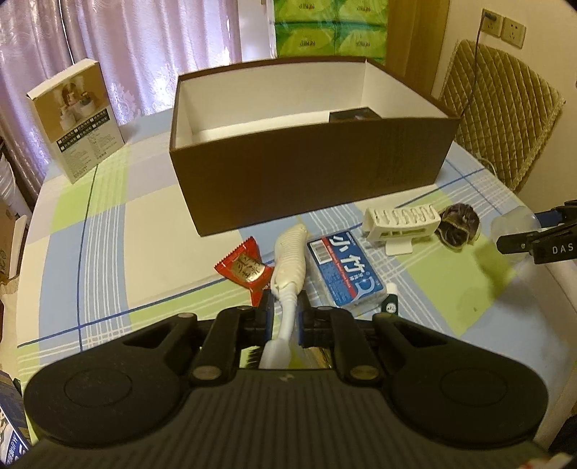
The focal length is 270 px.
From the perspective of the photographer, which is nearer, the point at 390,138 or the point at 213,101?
the point at 390,138

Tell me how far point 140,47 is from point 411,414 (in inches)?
58.23

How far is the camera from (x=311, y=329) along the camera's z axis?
99 millimetres

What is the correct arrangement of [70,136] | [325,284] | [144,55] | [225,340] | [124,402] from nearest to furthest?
1. [124,402]
2. [225,340]
3. [325,284]
4. [70,136]
5. [144,55]

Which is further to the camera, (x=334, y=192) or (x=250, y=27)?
(x=250, y=27)

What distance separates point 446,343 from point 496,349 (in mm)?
243

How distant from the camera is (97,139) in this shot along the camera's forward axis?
0.378m

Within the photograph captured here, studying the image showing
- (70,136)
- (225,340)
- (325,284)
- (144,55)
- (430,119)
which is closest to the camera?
(225,340)

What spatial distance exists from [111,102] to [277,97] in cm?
109.7

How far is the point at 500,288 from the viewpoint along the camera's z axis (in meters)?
0.248

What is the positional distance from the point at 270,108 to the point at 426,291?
15.41 inches

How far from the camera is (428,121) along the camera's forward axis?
0.259 m

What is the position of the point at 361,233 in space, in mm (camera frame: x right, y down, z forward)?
(88, 4, 308)

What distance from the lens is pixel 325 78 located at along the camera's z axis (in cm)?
43.1

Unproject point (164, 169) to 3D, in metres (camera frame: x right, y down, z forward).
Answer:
(-0.191, -0.095, 0.384)

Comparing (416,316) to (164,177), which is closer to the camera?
(416,316)

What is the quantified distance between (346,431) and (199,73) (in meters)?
0.461

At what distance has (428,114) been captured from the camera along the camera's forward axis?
0.324 m

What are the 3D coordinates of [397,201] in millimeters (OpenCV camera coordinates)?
(150, -39, 340)

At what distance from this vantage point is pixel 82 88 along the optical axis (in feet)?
0.978

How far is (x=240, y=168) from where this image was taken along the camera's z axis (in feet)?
0.804

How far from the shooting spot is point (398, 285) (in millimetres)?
263

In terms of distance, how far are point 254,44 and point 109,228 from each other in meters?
1.241
